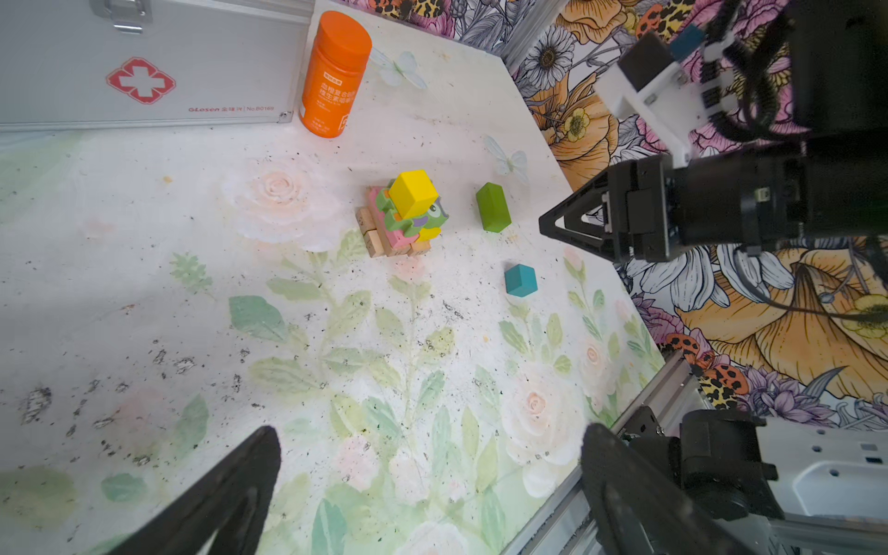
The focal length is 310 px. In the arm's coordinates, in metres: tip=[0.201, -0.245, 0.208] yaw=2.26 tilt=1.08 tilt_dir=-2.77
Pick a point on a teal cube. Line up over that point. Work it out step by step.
Teal cube: pixel (519, 274)
Where the gripper would land: (303, 457)
Offset right in the image ≈ 0.232 m
Offset up in the image ≈ 0.196 m
Image right, in the arm's axes = (cos(yaw), sin(yaw)) = (cos(2.26), sin(2.26)) = (-0.636, 0.772)
Image up, in the arm's axes = (-sin(yaw), cos(yaw)) = (-0.772, -0.636)
Move = offset right · image right + offset up · image up = 0.232 · (-0.636, 0.772) + 0.196 · (-0.772, -0.636) = (-0.299, 0.054) m
New position = tip + move = (0.201, -0.245) + (-0.299, 0.054) = (-0.098, -0.191) m
Length of the move = √((-0.299)² + 0.054²) = 0.304 m
Lined up before the move (within 0.02 m)? 0.304 ≥ 0.02, so no
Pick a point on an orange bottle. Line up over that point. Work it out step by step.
Orange bottle: pixel (340, 51)
Where the gripper would land: (303, 457)
Offset right in the image ≈ -0.045 m, after correcting for the viewing angle (in raw pixels, the point is right of the landing spot)
Offset up in the image ≈ 0.307 m
Image right, in the arm's axes = (cos(yaw), sin(yaw)) = (cos(2.26), sin(2.26)) = (-0.636, 0.772)
Image up, in the arm's axes = (-sin(yaw), cos(yaw)) = (-0.772, -0.636)
Move = offset right · image right + offset up · image up = -0.045 · (-0.636, 0.772) + 0.307 · (-0.772, -0.636) = (-0.208, -0.230) m
New position = tip + move = (0.201, -0.245) + (-0.208, -0.230) = (-0.007, -0.475) m
Length of the move = √((-0.208)² + (-0.230)²) = 0.310 m
Lined up before the move (within 0.02 m)? 0.310 ≥ 0.02, so no
